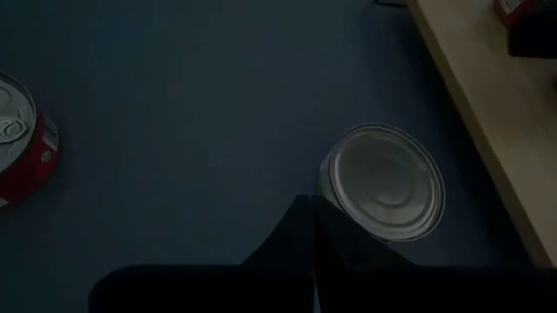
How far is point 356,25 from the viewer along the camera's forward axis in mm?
310

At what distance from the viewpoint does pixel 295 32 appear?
11.16 inches

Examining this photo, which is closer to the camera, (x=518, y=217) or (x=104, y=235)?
(x=104, y=235)

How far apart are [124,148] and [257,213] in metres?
0.102

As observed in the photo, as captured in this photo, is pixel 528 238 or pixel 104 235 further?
pixel 528 238

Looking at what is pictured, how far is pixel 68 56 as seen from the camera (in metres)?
0.217

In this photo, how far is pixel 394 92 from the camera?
0.909ft

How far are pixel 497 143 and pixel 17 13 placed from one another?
39.0 cm

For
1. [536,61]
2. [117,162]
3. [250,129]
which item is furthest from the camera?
[536,61]

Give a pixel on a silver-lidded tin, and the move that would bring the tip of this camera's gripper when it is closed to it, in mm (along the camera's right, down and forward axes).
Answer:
[388,182], offset (62, -2, 82)

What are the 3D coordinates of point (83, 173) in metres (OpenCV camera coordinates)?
(-0.127, 0.010, 0.182)

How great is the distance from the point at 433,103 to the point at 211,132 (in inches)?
8.65

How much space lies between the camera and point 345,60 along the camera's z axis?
28.1 cm

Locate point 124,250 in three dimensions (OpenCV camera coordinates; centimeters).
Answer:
(-9.3, 5.5, 16.8)

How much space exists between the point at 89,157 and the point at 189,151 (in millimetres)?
64

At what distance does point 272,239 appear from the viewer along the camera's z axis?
0.069 m

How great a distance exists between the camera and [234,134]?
21.8 cm

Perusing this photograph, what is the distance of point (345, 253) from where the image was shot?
0.206ft
